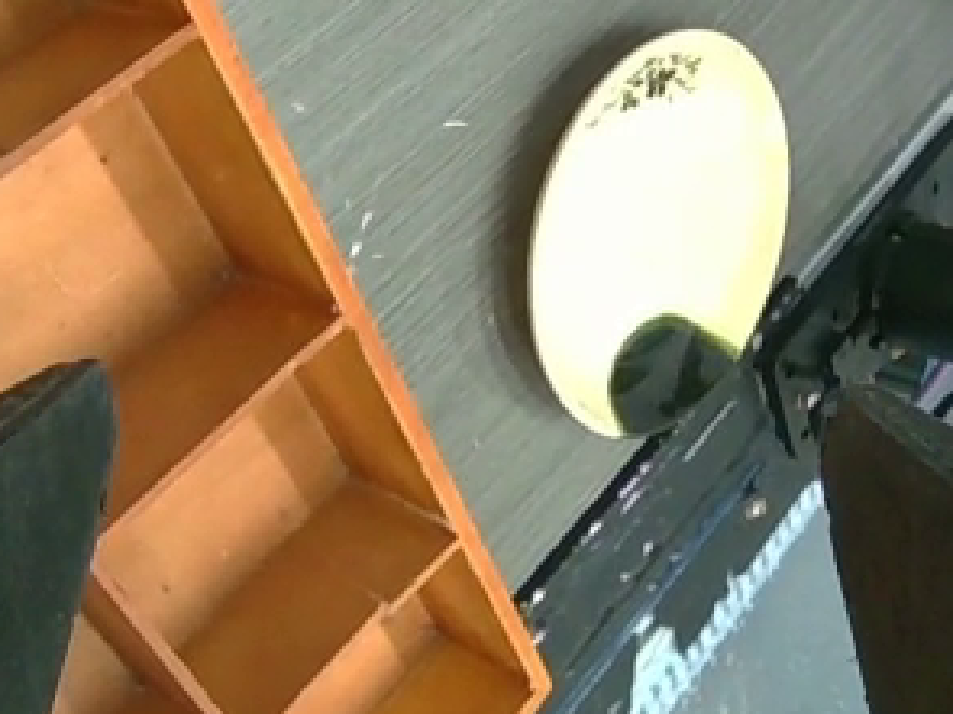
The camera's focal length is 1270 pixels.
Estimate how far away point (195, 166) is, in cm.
31.5
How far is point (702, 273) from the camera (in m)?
0.501
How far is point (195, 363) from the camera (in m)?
0.317
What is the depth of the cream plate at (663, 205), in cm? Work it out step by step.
Physical span ≈ 14.9 cm
Opposite edges: (619, 433), (699, 31)
Apparent span = √((699 − 619)² + (433 − 31)²) = 410 px
Distance from the camera = focal length × physical span ÷ apparent span = 1270 × 14.9 ÷ 410 = 46.2 cm
